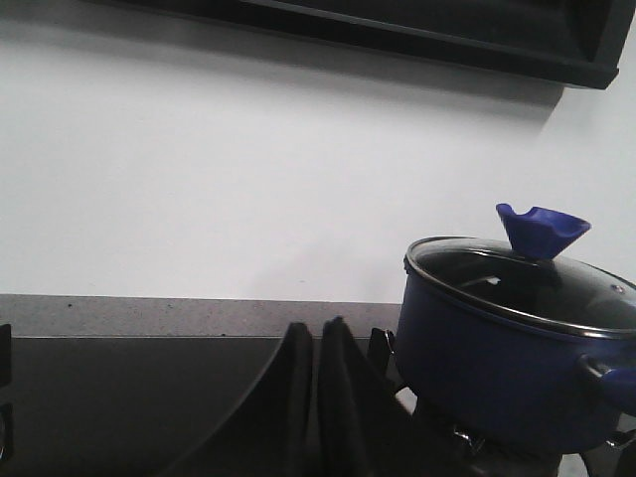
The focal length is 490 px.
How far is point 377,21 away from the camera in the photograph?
0.466 m

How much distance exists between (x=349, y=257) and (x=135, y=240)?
0.822ft

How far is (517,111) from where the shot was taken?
1.988ft

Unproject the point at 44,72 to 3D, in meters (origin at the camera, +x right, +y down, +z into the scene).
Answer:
(-0.262, -0.140, 0.473)

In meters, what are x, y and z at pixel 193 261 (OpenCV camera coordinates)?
(-0.144, 0.050, 0.565)

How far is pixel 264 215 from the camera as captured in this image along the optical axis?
0.566 metres

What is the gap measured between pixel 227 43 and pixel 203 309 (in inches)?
11.45

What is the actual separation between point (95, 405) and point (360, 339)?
0.265 m

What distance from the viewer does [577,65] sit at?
0.533 metres

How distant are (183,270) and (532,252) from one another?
381 mm

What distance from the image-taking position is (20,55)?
0.464 meters

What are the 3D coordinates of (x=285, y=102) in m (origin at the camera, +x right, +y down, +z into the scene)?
(-0.036, -0.126, 0.534)

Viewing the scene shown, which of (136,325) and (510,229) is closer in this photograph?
(510,229)

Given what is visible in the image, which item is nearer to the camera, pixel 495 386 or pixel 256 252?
pixel 495 386

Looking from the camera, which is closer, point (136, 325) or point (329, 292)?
point (136, 325)

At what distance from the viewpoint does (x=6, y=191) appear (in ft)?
1.634

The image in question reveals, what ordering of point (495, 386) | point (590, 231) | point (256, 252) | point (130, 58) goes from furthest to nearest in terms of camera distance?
point (590, 231), point (256, 252), point (130, 58), point (495, 386)

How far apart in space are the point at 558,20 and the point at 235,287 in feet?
1.573

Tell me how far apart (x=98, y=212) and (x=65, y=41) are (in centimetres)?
17.0

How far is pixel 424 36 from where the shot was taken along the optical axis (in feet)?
1.579

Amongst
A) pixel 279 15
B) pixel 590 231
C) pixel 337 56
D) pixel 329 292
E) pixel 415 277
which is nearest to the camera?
pixel 415 277

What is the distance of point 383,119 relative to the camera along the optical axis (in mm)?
567

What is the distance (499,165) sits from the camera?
621 mm
